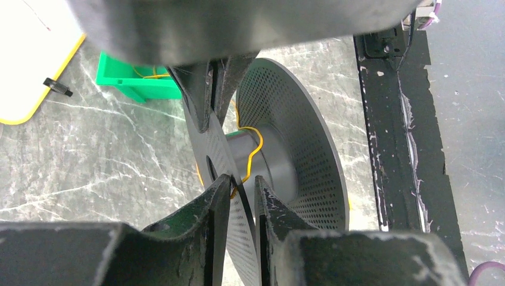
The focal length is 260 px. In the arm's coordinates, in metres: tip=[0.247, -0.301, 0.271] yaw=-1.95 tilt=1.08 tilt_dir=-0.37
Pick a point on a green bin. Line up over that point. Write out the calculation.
Green bin: pixel (116, 74)
Spot straight below the gripper: (241, 174)
Gap right in the picture ≈ -0.206 m
Gap up in the picture ≈ 0.166 m
Picture right, in the arm's axes = (cos(yaw), sin(yaw)) = (cos(-1.95), sin(-1.95)) = (-0.370, -0.929)
Picture up, in the arm's axes = (-sin(yaw), cos(yaw)) = (0.929, -0.370)
Move = gap right × picture right + gap up × picture up = -0.206 × (-0.370, -0.929) + 0.166 × (0.929, -0.370) = (0.230, 0.130) m
New position = tip + move = (0.247, -0.301) + (0.230, 0.130) = (0.477, -0.171) m
Distance to move = √(0.230² + 0.130²) = 0.264 m
Lined up before the move (within 0.02 m)? 0.264 ≥ 0.02, so no
